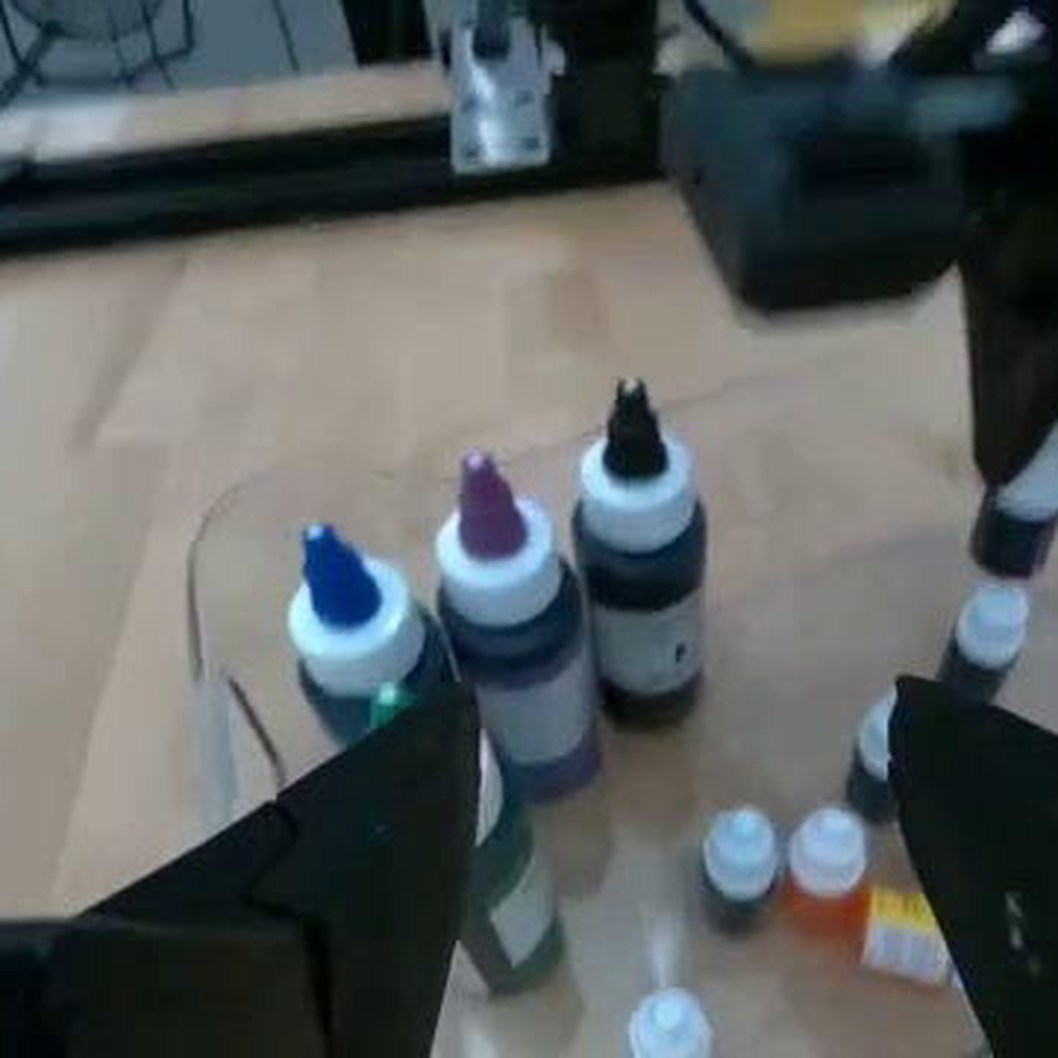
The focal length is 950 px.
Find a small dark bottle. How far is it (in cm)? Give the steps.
Location: (636, 524)
Edges: (577, 553), (706, 553)
Size in the image = 706 - 577 = 129 px
True size ≈ 3.2 cm
Distance from the camera = focal length × true size / size in the image = 950 × 3.2 / 129 = 23.6 cm
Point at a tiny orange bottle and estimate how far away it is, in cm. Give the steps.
Location: (827, 880)
Edges: (789, 877), (865, 877)
Size in the image = 865 - 789 = 76 px
True size ≈ 1.8 cm
Distance from the camera = focal length × true size / size in the image = 950 × 1.8 / 76 = 22.5 cm
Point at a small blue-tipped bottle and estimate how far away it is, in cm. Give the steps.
Location: (362, 633)
Edges: (296, 654), (407, 587)
Size in the image = √((407 - 296)² + (654 - 587)²) = 130 px
True size ≈ 2.7 cm
Distance from the camera = focal length × true size / size in the image = 950 × 2.7 / 130 = 19.7 cm
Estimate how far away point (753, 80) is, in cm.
14.6
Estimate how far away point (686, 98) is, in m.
0.15
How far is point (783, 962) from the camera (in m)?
0.24
